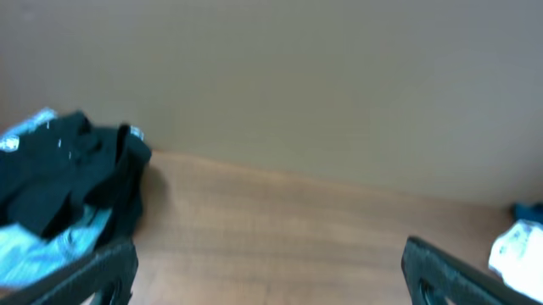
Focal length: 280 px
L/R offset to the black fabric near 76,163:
0.29 meters to the left
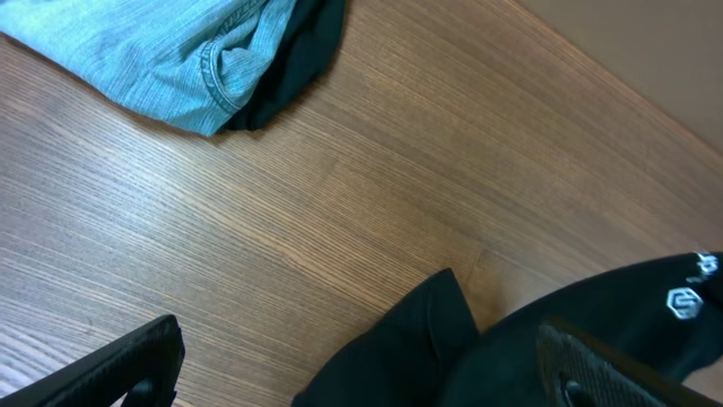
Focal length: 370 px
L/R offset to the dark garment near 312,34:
0.04 meters to the left
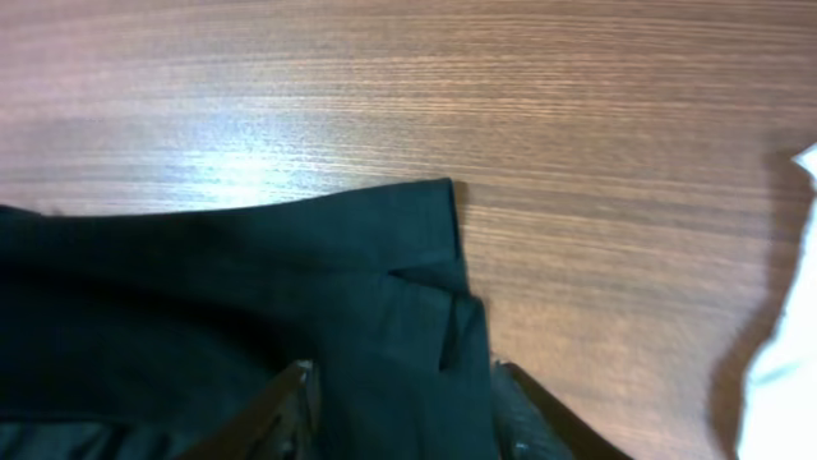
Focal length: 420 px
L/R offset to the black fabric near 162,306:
0.18 meters to the left
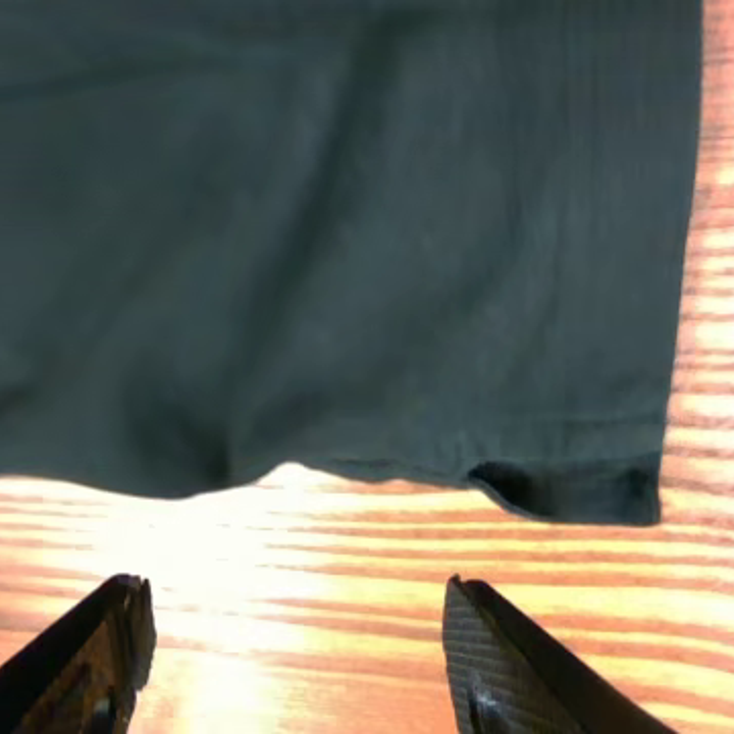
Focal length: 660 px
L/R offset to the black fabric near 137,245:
0.04 meters to the left
